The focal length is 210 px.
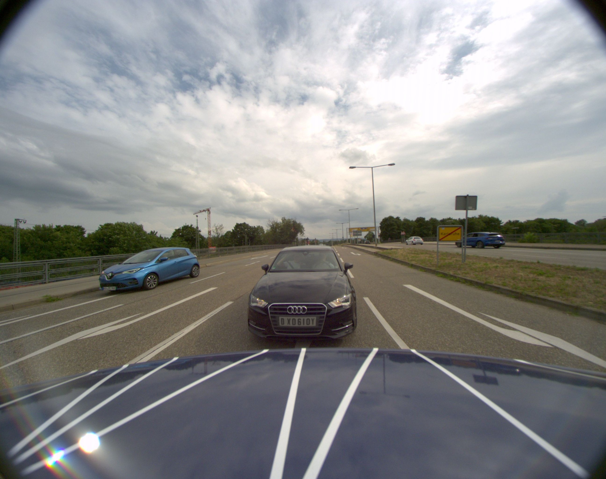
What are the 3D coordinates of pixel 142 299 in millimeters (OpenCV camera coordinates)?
(-5364, 1911, 7081)

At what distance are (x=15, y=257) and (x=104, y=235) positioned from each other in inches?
807

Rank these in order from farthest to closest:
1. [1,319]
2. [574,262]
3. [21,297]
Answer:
[574,262] → [21,297] → [1,319]

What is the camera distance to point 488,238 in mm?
19975

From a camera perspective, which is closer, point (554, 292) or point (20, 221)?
point (554, 292)

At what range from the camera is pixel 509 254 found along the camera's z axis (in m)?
13.9

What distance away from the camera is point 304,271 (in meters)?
5.14

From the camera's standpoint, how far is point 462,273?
7.88 m

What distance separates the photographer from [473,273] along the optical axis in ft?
25.3

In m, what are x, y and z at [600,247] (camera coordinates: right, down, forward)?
(22.80, 0.44, 16.38)

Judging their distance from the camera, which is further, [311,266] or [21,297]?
[21,297]

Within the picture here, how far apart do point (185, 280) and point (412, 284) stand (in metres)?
10.2

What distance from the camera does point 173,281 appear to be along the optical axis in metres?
9.08

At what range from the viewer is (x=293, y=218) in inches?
2751

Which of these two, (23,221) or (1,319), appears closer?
(1,319)

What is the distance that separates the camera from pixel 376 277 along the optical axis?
8.79 meters

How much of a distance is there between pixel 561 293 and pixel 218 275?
12484 millimetres

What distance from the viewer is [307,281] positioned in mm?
3761

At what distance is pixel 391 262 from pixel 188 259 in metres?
11.8

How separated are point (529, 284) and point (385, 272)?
15.8 feet

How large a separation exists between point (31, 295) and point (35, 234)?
80640mm

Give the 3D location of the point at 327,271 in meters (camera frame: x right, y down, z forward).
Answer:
(0.55, 0.71, 5.07)

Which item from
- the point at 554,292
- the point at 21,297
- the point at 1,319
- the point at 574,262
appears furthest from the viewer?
the point at 574,262
